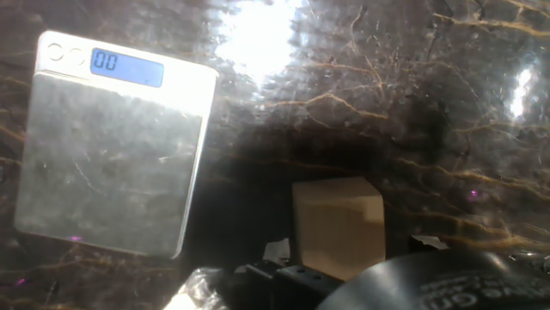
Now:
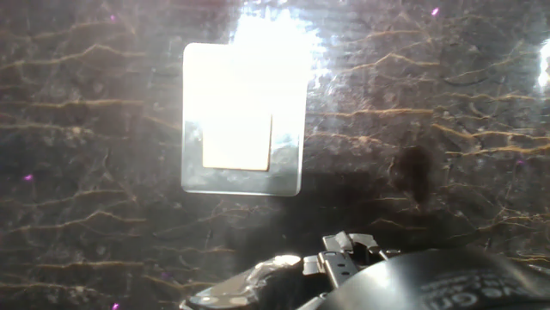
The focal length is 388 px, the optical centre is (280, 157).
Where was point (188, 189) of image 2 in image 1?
[23, 229]
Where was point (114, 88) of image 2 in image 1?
out of view
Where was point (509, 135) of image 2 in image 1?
[461, 222]
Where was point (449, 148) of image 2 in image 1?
hidden
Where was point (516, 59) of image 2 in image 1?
[489, 129]
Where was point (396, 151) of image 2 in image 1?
hidden
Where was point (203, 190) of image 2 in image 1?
[44, 233]
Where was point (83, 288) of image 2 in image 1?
out of view
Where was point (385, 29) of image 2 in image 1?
[328, 59]
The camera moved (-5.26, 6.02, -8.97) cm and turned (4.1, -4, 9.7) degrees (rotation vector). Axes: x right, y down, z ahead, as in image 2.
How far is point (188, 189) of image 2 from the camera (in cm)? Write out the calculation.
Same point in image 1: (23, 229)
Lens distortion: small
Without the rotation = (23, 229) rotated by (-4.1, 4, -9.7) degrees = (73, 294)
Disparity in x = 73 - 188 = -115 px
Pixels from centre = 73 - 280 = -207 px
Depth = (focal length * move right - pixels from centre * move ahead) / disparity = (388 * (-5.26) - (-207) * (-8.97)) / (-115) = (-2040.88 - 1856.79) / (-115) = -3897.67 / (-115) = 33.9 cm
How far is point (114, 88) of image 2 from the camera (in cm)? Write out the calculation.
Same point in image 1: out of view, so can't triangulate
Estimated depth ≈ 34.5 cm
